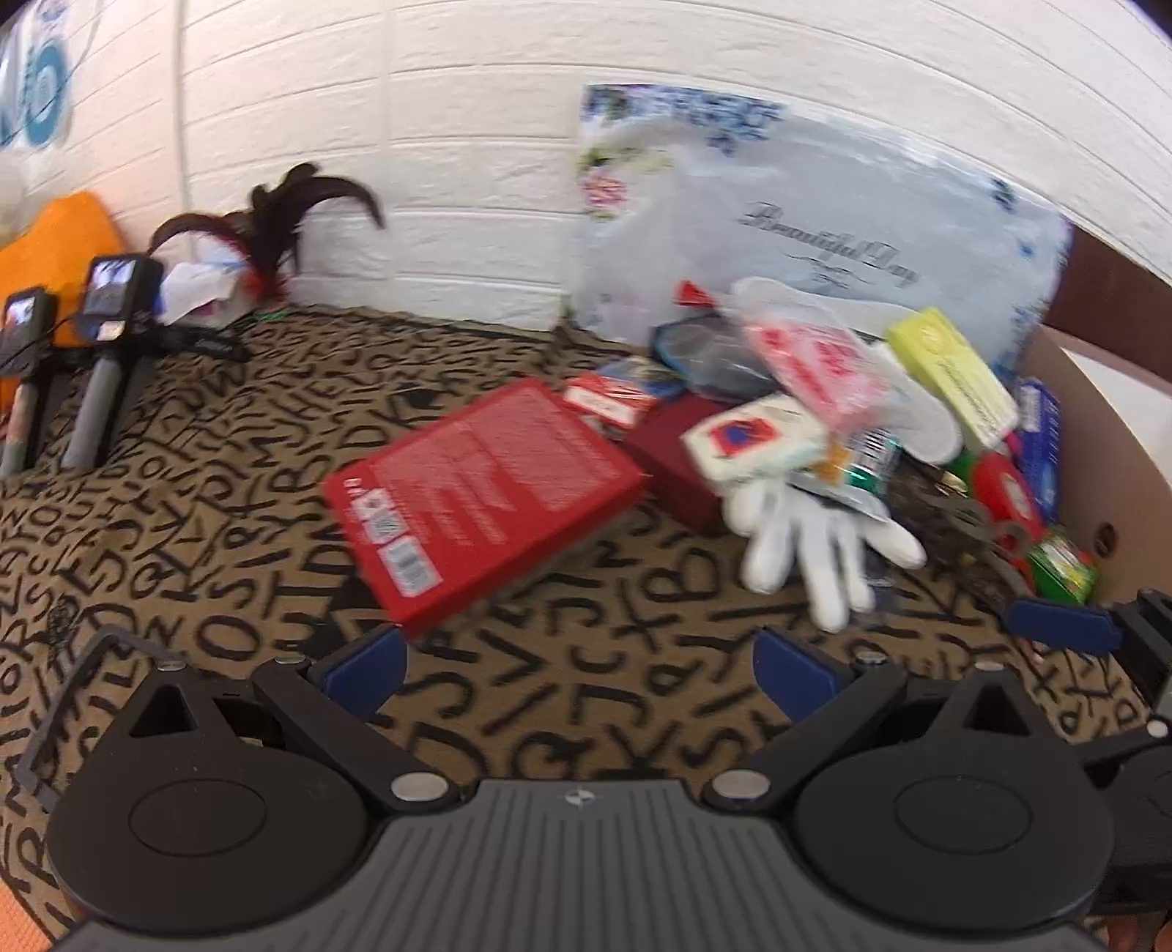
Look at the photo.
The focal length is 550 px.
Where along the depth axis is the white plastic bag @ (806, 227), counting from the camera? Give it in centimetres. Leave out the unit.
41
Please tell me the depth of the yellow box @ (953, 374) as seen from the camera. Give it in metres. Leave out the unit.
0.33
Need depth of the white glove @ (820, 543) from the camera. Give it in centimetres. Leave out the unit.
28
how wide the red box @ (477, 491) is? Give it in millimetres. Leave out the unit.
135
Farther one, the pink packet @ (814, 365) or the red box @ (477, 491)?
pink packet
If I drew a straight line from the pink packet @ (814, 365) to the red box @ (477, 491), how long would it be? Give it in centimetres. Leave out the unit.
21
